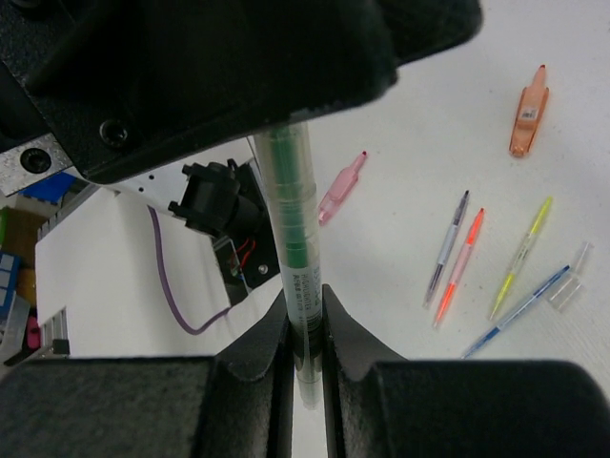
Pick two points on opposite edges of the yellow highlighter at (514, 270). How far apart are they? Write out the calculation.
Actual size ≈ 14.5 cm
Edge pixels: (490, 319), (551, 196)
Size in pixels = √((551 - 490)² + (319 - 196)²) = 137 px
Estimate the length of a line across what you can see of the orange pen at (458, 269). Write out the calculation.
Actual size ≈ 14.4 cm
Edge pixels: (435, 327), (483, 208)
Size in pixels = √((483 - 435)² + (327 - 208)²) = 128 px
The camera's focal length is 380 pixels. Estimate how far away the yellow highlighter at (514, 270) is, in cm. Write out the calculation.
Distance = focal length × actual size / size in pixels = 380 × 14.5 / 137 = 40.2 cm
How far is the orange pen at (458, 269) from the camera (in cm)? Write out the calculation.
Distance = focal length × actual size / size in pixels = 380 × 14.4 / 128 = 42.8 cm
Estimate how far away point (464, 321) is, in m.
0.40
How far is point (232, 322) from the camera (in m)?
0.55
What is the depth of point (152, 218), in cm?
66.6
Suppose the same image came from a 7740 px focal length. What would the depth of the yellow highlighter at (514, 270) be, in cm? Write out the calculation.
Distance = focal length × actual size / size in pixels = 7740 × 14.5 / 137 = 819.2 cm
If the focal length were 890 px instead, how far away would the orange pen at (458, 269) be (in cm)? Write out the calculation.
Distance = focal length × actual size / size in pixels = 890 × 14.4 / 128 = 100.1 cm
